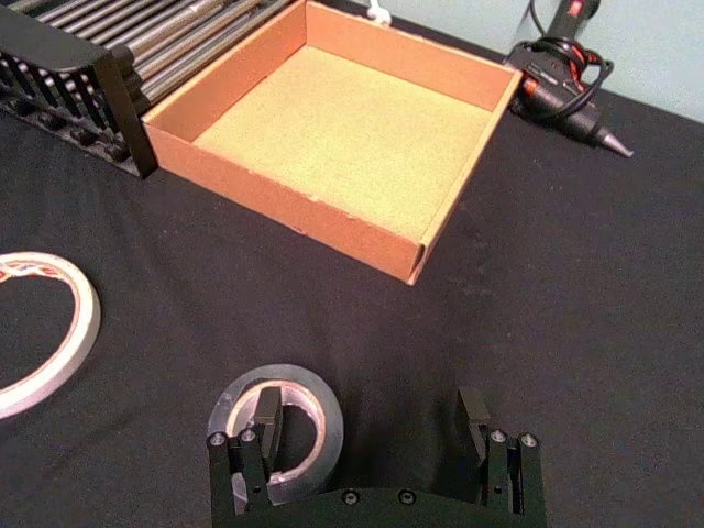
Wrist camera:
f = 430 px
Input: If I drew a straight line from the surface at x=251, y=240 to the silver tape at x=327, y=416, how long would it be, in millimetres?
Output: 124 millimetres
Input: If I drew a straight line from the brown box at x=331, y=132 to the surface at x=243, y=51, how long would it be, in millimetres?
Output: 91 millimetres
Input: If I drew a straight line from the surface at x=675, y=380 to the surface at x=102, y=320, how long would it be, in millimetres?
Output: 318 millimetres
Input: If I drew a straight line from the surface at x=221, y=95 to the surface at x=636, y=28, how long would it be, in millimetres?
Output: 351 millimetres
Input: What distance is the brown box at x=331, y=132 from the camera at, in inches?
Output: 13.2 inches
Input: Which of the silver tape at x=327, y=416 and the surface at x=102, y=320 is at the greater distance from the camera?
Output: the surface at x=102, y=320
